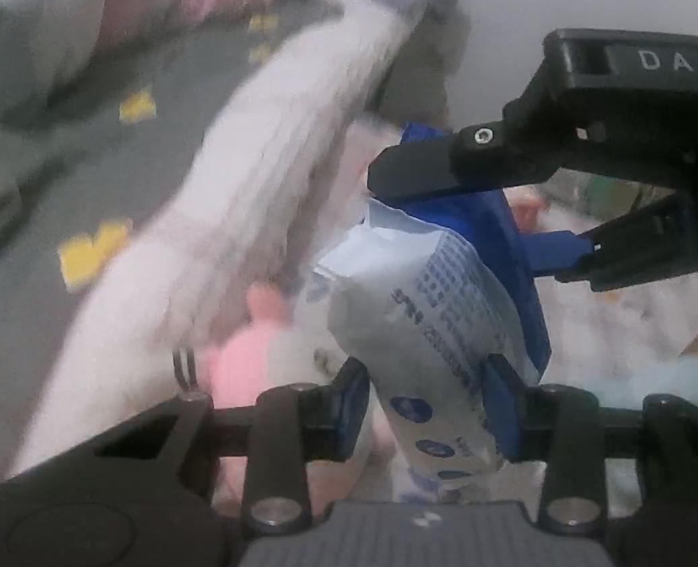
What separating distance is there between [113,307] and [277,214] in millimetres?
152

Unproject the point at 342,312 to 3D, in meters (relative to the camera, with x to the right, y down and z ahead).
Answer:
(-0.002, 0.007, 0.128)

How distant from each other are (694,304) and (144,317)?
0.615m

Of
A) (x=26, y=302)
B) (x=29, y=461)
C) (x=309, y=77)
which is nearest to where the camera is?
(x=29, y=461)

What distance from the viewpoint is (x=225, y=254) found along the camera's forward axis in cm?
30.7

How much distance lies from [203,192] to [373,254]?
24.5cm

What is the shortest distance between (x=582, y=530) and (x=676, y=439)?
0.031m

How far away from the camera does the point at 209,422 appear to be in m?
0.095

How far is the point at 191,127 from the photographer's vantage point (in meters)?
0.436

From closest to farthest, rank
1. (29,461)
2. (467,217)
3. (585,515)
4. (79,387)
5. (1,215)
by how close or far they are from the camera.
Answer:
(585,515), (467,217), (29,461), (79,387), (1,215)

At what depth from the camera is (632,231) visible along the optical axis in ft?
0.559

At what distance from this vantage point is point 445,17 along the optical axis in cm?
164.4

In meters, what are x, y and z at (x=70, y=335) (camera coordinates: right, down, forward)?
(-0.138, 0.027, 0.220)

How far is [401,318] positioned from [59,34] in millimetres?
462

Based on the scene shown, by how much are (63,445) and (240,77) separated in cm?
49.0

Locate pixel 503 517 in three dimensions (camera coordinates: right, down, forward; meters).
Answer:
(0.019, 0.032, 0.060)

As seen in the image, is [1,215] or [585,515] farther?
[1,215]

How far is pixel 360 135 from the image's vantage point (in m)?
0.598

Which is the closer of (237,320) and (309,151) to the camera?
(237,320)

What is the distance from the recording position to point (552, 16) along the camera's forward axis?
157.5 cm

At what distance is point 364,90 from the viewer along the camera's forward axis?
2.209 ft

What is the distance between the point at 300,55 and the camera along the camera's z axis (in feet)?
2.201
